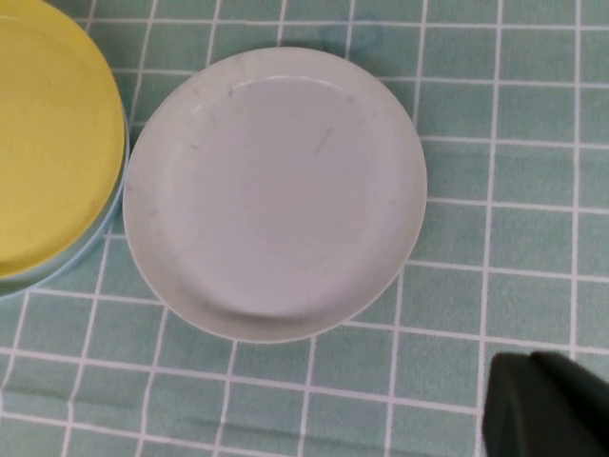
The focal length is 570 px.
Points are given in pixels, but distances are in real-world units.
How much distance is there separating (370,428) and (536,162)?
0.193 metres

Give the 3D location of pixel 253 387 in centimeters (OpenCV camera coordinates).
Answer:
(-2.7, 9.3, 35.3)

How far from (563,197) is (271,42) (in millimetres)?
221

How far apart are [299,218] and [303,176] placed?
29 mm

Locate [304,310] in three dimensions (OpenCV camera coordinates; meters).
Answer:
(0.004, 0.046, 0.355)

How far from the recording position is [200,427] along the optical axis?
0.352 meters

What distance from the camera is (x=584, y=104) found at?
14.48 inches

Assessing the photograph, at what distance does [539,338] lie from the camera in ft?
1.108

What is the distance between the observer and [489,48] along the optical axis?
1.264ft

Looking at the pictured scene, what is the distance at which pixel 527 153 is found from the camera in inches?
14.39

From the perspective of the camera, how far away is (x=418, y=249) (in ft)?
1.181

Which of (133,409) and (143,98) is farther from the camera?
(143,98)

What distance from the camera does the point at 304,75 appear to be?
39.3cm

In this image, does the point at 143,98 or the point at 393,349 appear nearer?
the point at 393,349

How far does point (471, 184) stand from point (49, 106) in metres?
0.295

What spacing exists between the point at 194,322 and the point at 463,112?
219 millimetres

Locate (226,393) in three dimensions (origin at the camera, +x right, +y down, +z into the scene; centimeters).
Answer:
(-4.3, 9.7, 35.4)

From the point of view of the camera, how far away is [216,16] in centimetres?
42.0

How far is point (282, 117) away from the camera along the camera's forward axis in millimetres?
391

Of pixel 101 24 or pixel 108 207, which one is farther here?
pixel 101 24

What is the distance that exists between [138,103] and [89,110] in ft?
0.109
